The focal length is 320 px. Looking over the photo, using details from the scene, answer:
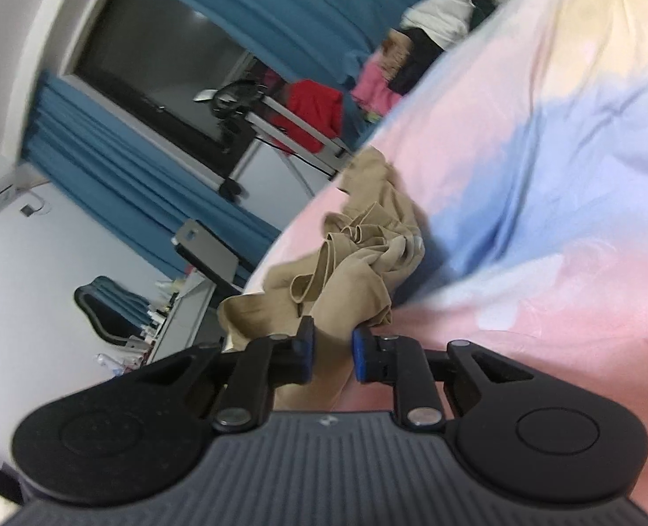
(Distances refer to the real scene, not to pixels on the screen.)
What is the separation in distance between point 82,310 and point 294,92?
4.923 feet

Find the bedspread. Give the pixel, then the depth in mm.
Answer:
[522, 192], 236 mm

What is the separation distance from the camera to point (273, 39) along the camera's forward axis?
126.2 centimetres

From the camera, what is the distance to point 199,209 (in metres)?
1.737

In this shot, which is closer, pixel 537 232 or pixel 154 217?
pixel 537 232

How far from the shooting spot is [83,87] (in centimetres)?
139.8

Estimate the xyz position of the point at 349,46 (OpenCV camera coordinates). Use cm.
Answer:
(11.6, -101.1, 128.8)

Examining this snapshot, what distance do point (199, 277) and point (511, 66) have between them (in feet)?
5.384

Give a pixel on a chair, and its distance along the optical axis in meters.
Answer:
(209,253), 1.463 meters

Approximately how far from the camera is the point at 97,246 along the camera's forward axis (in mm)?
1683

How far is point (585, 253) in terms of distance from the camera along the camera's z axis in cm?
16.1

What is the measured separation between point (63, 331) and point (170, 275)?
87.6 centimetres

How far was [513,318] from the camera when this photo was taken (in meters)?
0.190

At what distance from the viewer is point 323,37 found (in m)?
1.260

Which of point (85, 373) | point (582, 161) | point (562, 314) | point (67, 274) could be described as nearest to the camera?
point (562, 314)

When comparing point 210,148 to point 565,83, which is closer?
point 565,83

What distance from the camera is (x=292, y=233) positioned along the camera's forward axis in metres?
0.659

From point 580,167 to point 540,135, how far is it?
0.227 ft

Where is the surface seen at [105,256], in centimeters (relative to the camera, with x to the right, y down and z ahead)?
(-135.3, -2.1, 169.4)
